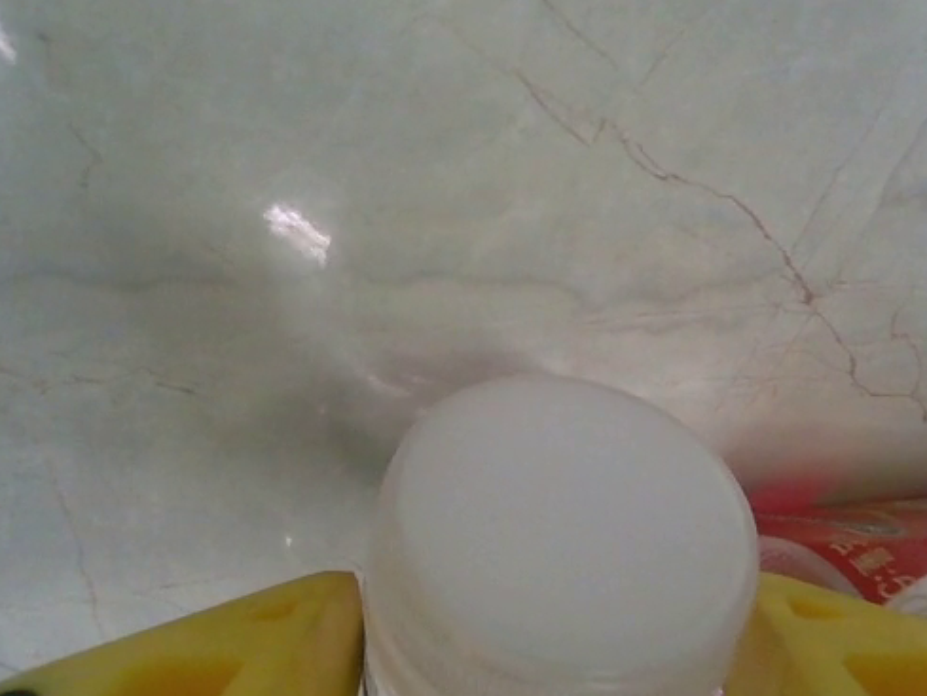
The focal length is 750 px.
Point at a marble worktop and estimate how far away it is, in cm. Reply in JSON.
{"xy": [563, 118], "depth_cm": 8.0}
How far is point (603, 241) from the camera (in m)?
0.09
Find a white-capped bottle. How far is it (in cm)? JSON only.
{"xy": [563, 554], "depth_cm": 7.0}
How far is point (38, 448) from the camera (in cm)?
8.8
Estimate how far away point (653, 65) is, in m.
0.08
